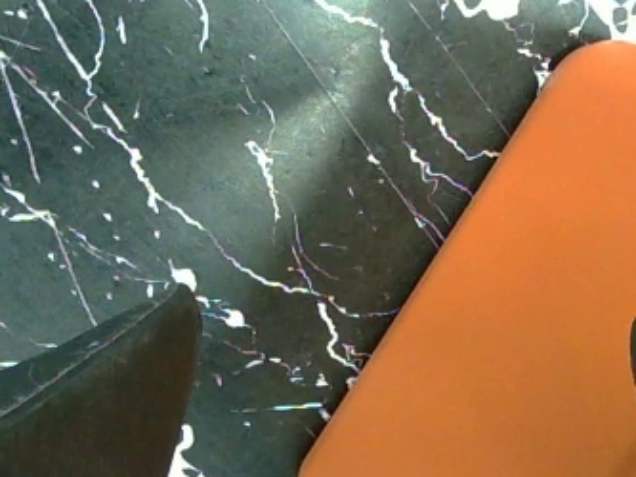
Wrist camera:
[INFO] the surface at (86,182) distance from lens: 22.2 centimeters
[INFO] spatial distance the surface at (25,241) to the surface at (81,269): 1.7 centimeters
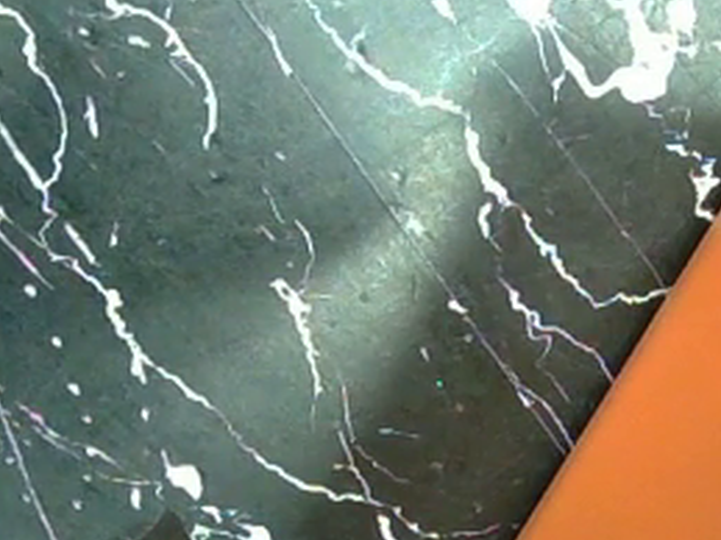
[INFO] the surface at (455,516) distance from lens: 25.6 centimeters
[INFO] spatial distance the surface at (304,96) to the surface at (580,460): 10.1 centimeters
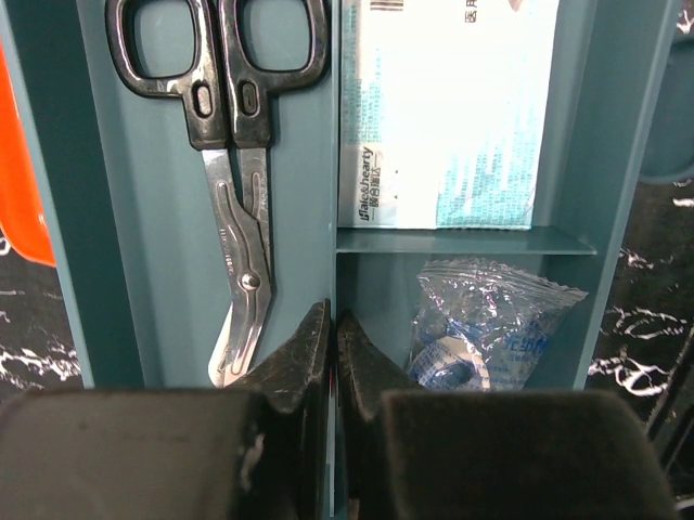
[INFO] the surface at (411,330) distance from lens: 15.1 centimeters
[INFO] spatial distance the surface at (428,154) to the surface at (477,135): 1.5 centimeters
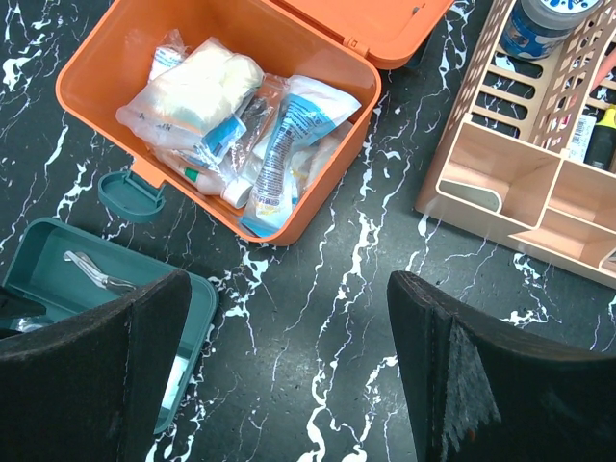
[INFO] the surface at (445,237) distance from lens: 38.0 centimeters
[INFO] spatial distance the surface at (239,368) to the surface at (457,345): 33.4 centimeters
